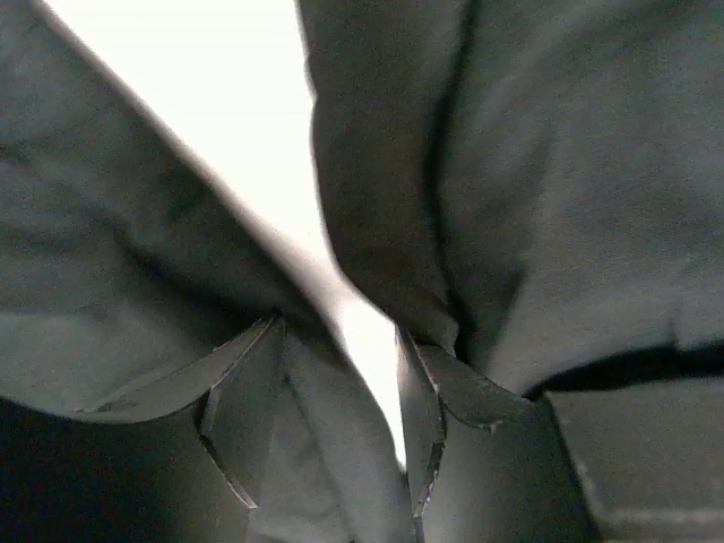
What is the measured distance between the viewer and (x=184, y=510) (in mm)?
71

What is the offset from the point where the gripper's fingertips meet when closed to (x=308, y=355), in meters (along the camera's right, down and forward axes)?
(-0.017, 0.022, 0.056)

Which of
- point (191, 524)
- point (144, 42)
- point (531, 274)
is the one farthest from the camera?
point (531, 274)

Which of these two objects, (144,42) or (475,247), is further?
(475,247)

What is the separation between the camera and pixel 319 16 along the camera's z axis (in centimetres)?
12.0

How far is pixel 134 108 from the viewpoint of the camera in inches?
5.76

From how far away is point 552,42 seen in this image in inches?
4.62

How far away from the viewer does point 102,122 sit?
0.147 metres

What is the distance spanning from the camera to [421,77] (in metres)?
0.131

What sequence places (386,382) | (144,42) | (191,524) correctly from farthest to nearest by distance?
(386,382) → (144,42) → (191,524)

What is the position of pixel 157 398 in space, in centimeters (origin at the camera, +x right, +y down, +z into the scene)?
(-3.5, 2.2, 7.7)

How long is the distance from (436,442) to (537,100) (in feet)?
0.339

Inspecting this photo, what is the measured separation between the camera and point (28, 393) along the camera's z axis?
193mm

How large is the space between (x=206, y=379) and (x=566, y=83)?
4.82 inches

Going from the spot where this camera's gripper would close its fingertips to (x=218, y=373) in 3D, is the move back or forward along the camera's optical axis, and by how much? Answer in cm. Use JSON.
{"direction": "back", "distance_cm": 5.7}

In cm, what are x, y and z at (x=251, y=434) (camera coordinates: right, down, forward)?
(-2.7, 4.1, 11.1)

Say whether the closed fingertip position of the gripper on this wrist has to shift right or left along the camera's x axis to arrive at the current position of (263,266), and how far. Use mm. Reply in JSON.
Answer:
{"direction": "left", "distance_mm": 33}

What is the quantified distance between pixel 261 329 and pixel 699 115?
132 millimetres

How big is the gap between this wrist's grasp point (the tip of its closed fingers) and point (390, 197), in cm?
4.8

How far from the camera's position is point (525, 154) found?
0.452 ft

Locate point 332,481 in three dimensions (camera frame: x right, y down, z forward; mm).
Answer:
(-13, 109, 231)

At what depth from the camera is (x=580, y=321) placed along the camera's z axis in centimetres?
15.8

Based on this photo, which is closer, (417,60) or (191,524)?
(191,524)

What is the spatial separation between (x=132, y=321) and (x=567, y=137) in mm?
175

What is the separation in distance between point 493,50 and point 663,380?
0.135 metres

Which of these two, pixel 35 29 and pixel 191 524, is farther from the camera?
pixel 35 29

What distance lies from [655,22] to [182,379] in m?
0.140
